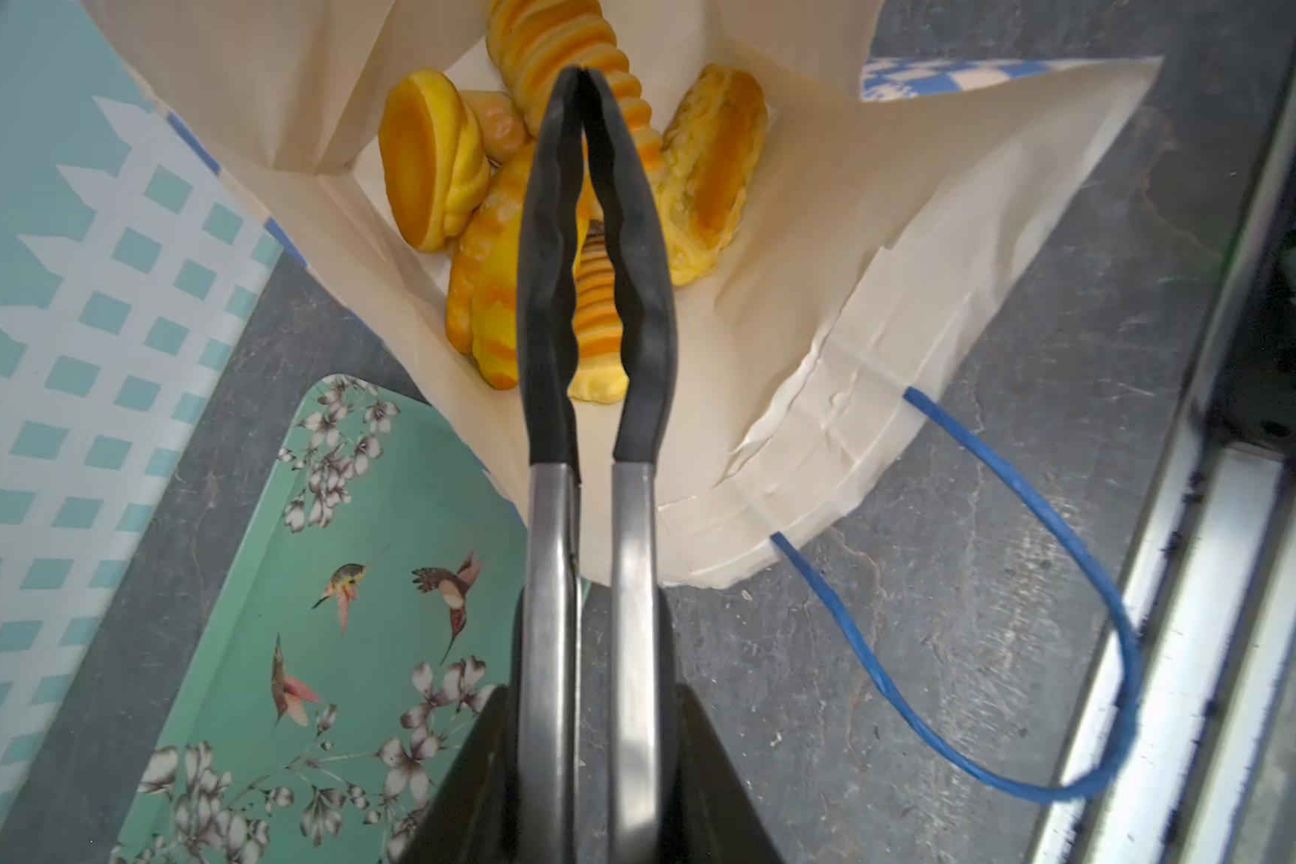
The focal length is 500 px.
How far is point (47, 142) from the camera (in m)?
0.392
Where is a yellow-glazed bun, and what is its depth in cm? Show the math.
Position in the image: (434, 156)
Edge pixels: (384, 170), (482, 147)
Apparent size = √((482 − 384)² + (170 − 147)²) = 101 px
True size ≈ 5.2 cm
Distance = focal length × true size ÷ apparent size = 500 × 5.2 ÷ 101 = 25.7 cm
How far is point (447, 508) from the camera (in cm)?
38.9
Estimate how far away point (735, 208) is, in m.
0.303
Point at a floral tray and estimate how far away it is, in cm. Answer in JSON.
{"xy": [354, 647], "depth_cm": 38.9}
